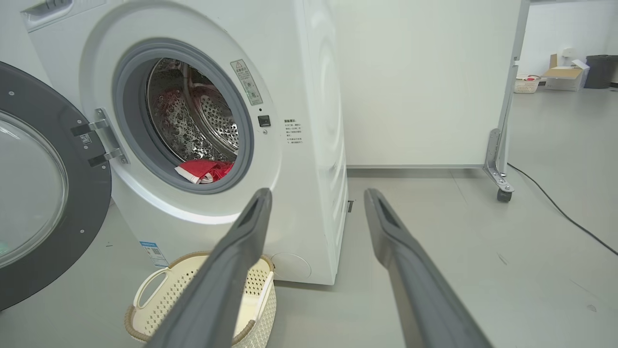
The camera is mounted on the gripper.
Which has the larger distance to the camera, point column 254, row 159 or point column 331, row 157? point column 331, row 157
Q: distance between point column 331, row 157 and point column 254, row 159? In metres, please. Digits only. 0.197
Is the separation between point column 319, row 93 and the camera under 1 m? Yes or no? Yes.
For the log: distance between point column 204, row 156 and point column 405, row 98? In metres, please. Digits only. 0.776
